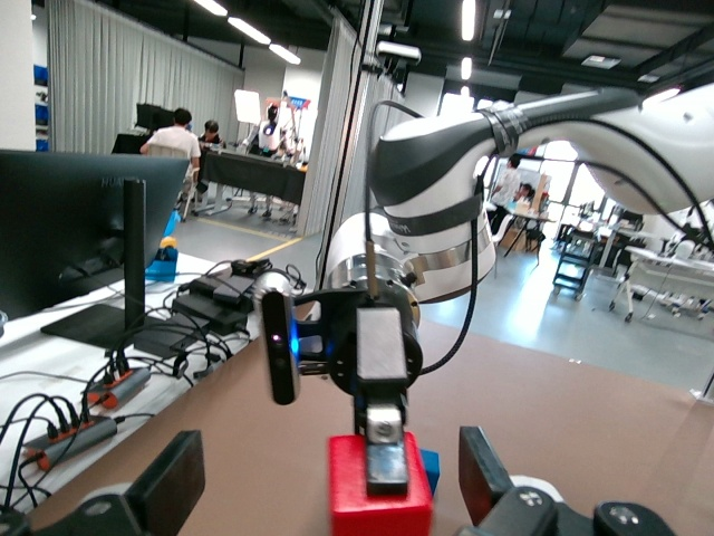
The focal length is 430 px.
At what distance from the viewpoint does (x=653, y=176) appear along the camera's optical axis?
0.448m

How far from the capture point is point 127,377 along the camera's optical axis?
0.756m

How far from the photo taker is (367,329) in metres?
0.299

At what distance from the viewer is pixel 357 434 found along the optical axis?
0.252 metres

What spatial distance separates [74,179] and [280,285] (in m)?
0.691

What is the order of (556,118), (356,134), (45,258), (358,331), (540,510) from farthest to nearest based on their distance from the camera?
(356,134), (45,258), (556,118), (358,331), (540,510)

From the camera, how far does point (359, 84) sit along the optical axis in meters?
1.253

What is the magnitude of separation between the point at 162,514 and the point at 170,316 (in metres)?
1.071

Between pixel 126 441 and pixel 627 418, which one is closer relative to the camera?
pixel 126 441

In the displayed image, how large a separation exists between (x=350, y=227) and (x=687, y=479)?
2.803 feet

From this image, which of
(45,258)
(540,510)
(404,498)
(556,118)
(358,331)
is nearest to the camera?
(540,510)

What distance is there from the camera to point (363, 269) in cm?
40.1

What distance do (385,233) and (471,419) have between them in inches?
22.68

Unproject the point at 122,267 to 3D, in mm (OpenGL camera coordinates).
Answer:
(-581, 13, -1047)

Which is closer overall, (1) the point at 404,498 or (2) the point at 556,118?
(1) the point at 404,498

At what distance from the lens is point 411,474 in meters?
0.222

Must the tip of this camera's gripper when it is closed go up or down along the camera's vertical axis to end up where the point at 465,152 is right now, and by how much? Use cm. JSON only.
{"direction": "up", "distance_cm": 17.9}

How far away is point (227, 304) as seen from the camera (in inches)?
44.52

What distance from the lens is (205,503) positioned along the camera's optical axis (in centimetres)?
56.6

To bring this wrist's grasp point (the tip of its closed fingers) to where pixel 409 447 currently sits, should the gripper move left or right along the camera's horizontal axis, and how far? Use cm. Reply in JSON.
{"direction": "right", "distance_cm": 3.8}

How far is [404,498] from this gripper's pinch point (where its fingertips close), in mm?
72

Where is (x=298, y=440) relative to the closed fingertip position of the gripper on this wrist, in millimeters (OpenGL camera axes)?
(-94, -219, -560)

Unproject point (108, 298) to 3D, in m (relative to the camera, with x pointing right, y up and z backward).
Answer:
(-0.652, -0.067, -1.111)

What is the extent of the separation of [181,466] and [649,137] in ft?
1.652

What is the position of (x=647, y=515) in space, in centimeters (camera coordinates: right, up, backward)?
(6.3, -5.3, -9.4)

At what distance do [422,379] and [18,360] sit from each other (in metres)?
0.817

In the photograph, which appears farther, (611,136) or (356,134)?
(356,134)
